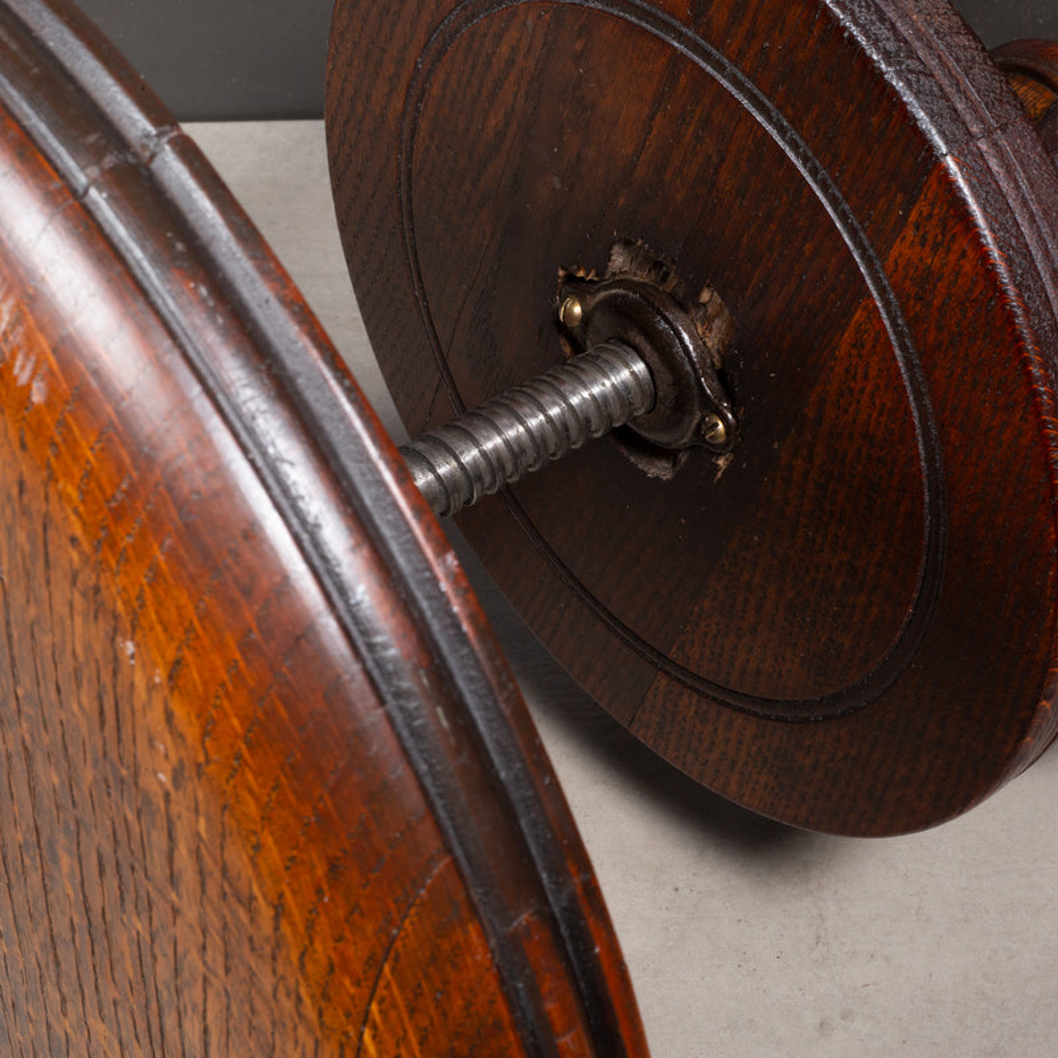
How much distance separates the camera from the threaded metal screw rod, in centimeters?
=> 68.6 cm
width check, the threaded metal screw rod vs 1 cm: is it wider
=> yes
